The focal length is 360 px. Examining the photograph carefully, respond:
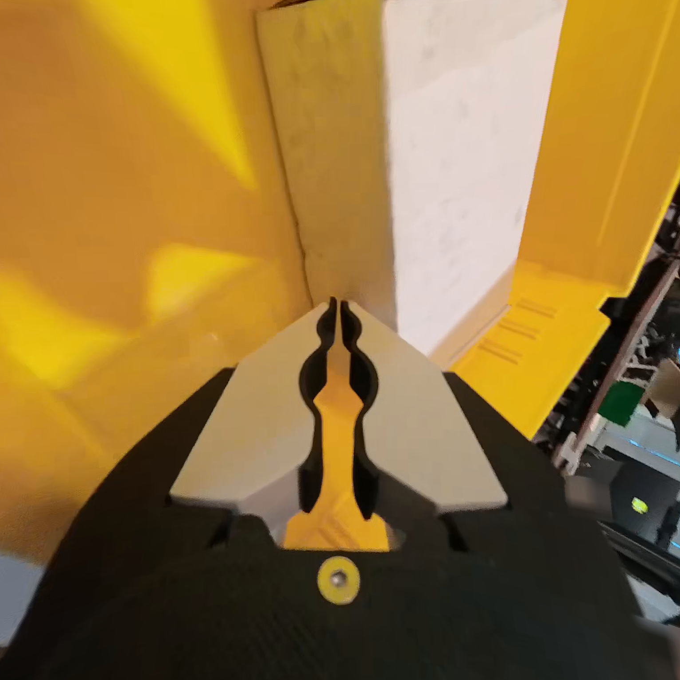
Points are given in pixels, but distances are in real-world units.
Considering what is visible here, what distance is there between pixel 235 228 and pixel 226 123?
0.113 ft

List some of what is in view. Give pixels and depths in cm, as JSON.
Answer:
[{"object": "yellow bin", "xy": [76, 138], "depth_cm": 9.4}, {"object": "white mailer box", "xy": [444, 138], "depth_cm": 11.2}]

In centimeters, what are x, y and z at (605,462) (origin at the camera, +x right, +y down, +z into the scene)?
(217.3, 99.6, 294.2)

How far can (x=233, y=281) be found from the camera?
143 mm

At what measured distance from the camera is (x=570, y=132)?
7.75 inches

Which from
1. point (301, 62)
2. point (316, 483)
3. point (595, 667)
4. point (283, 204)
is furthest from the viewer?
point (283, 204)

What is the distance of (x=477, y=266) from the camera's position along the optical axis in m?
0.16

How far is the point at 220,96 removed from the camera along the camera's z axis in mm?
113

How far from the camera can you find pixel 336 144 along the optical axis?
4.40 inches

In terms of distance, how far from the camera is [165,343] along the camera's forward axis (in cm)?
13.4

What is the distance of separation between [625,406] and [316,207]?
274.6cm

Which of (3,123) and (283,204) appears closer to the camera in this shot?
(3,123)

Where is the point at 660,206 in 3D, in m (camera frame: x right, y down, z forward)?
(0.173, -0.073, 0.192)

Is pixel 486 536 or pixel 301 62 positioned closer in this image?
pixel 486 536

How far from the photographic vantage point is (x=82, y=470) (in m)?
0.11

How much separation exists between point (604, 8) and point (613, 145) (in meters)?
0.06

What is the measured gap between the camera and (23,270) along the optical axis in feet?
0.32

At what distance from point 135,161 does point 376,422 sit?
10.2 centimetres
